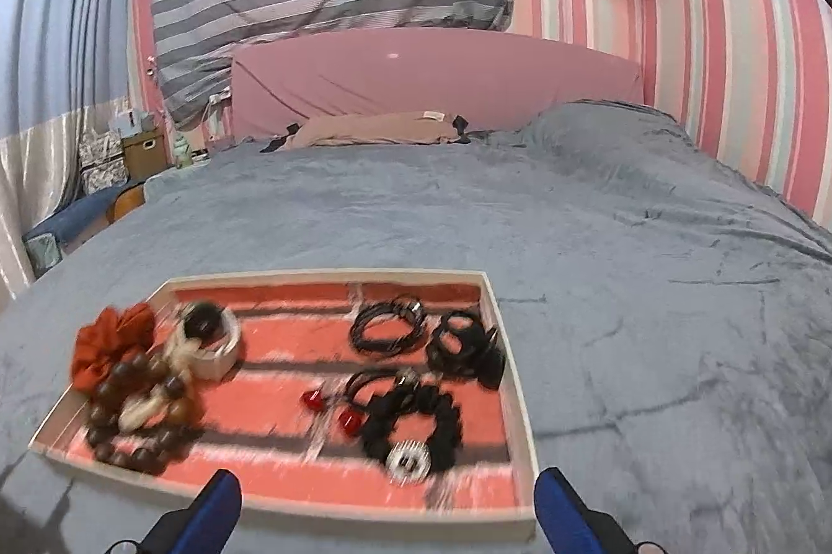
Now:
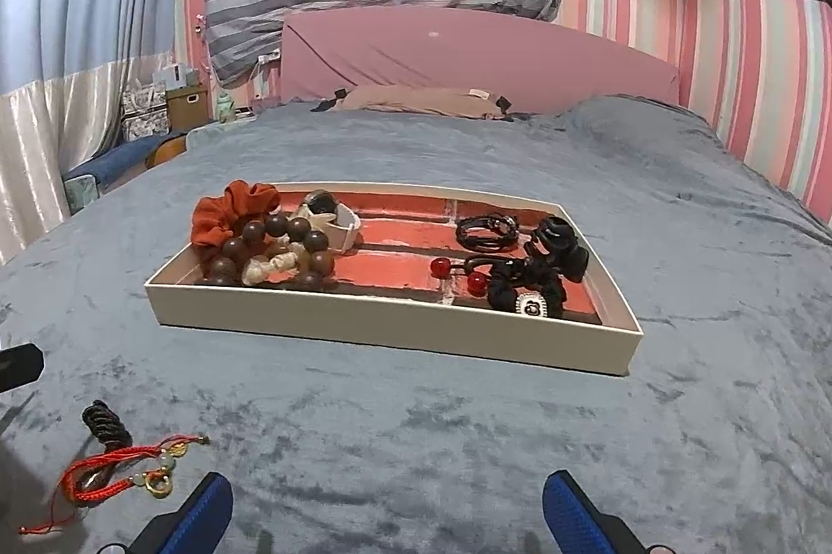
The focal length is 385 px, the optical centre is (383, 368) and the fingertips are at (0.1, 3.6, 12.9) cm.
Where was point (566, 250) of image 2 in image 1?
[472, 356]
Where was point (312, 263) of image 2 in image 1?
[169, 416]
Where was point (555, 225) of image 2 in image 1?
[459, 326]
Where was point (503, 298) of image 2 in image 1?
[374, 450]
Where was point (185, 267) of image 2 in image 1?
[67, 415]
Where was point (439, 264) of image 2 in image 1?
[311, 399]
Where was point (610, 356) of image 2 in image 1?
[498, 533]
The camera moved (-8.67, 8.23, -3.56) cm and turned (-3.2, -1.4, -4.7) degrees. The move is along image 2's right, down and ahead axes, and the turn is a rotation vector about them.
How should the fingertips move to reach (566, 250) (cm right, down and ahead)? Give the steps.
In image 1: (472, 356)
Lens distortion: too large to triangulate
Depth by eye ≈ 29.0 cm
Right of the camera ≈ 15.5 cm
Down from the camera ≈ -10.1 cm
From the fingertips = (right, down, depth) - fingertips = (15.5, -10.1, 29.0) - (0.1, 3.6, 12.9) = (15.4, -13.7, 16.1) cm
Is that point where the fingertips would close? no
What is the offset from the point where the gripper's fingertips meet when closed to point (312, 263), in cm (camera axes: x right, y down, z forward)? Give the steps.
In image 1: (169, 416)
Lens distortion: too large to triangulate
Depth by eye ≈ 26.4 cm
Right of the camera ≈ -5.1 cm
Down from the camera ≈ -7.5 cm
From the fingertips = (right, down, depth) - fingertips = (-5.1, -7.5, 26.4) - (0.1, 3.6, 12.9) = (-5.2, -11.1, 13.5) cm
Is that point where the fingertips would close? no
